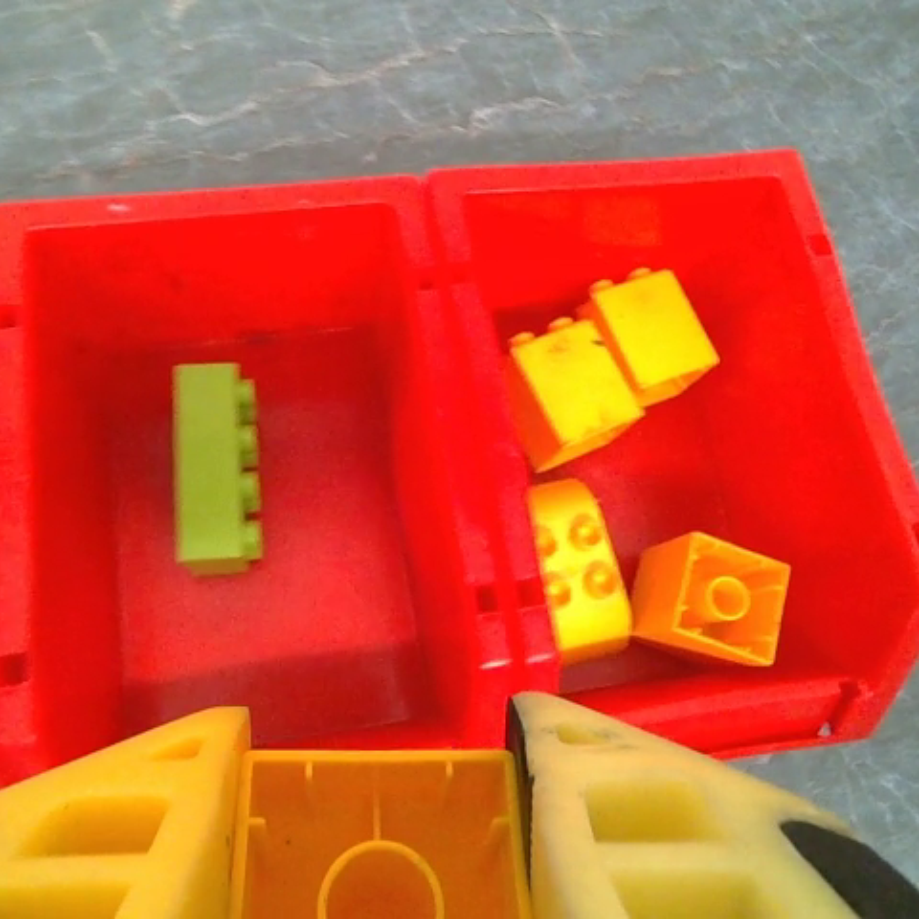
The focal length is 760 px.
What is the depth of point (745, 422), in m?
0.262
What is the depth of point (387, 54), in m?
0.324
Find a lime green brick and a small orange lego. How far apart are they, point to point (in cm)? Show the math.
Lime green brick: at (213, 401), depth ≈ 23.8 cm
Small orange lego: at (707, 594), depth ≈ 22.8 cm
Difference in the image plane ≈ 16.3 cm
Depth difference = 23.8 − 22.8 = 1.0 cm
Straight-line distance = √(difference in the image plane² + depth difference²) = √(16.3² + 1.0²) = 16.3 cm
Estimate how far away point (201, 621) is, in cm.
25.0
